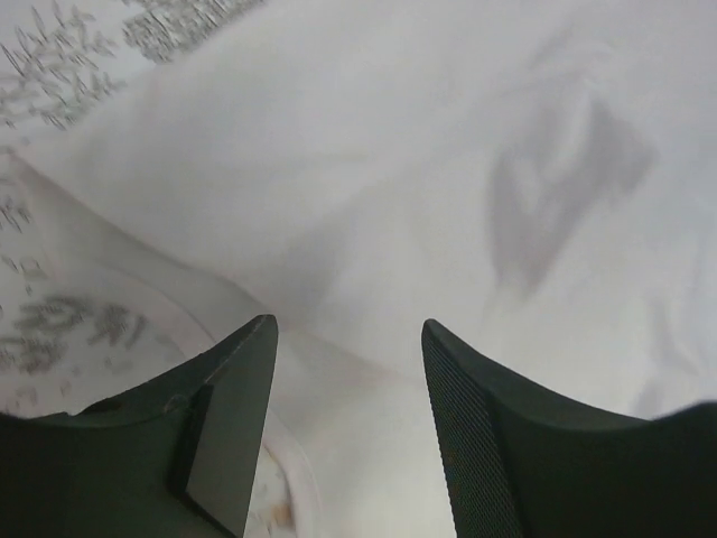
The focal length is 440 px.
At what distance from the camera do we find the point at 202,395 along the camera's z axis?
0.081 m

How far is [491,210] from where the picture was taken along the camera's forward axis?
0.205 m

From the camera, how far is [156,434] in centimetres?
6.1

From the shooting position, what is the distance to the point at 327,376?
21.1 centimetres

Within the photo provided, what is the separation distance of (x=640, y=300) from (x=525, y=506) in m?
0.231

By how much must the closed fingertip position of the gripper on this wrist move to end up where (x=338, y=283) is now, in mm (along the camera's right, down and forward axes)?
(-3, -14, 48)

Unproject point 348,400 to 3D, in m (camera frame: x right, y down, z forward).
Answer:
(0.000, 0.063, 0.218)

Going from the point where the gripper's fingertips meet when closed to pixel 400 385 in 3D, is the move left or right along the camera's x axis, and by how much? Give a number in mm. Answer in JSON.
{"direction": "right", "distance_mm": 27}

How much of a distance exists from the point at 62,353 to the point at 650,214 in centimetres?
28.8

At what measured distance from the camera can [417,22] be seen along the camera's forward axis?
0.565ft

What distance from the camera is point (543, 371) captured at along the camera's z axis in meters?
0.244

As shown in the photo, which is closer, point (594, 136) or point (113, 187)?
point (113, 187)

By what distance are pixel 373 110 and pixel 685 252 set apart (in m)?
0.198

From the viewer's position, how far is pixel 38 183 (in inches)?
6.19

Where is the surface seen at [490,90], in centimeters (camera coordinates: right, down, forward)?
(6.0, -7.9, 18.8)

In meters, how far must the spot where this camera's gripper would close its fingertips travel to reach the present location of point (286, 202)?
0.062

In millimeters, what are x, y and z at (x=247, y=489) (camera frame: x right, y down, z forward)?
(-27, 56, 114)

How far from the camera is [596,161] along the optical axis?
0.211 m

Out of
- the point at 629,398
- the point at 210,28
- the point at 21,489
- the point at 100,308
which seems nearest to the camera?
the point at 21,489

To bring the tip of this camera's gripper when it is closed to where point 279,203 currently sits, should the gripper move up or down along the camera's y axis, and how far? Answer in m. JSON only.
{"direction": "up", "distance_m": 0.047}

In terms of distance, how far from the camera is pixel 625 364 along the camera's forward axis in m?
0.259

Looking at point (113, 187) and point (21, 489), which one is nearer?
point (21, 489)

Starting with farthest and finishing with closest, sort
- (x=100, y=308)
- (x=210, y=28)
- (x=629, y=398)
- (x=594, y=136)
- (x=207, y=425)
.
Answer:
1. (x=629, y=398)
2. (x=594, y=136)
3. (x=100, y=308)
4. (x=210, y=28)
5. (x=207, y=425)

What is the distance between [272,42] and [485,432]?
15.1 centimetres

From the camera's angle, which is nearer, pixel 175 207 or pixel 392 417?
pixel 175 207

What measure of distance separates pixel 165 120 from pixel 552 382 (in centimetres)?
23.6

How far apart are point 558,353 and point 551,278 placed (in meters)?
0.047
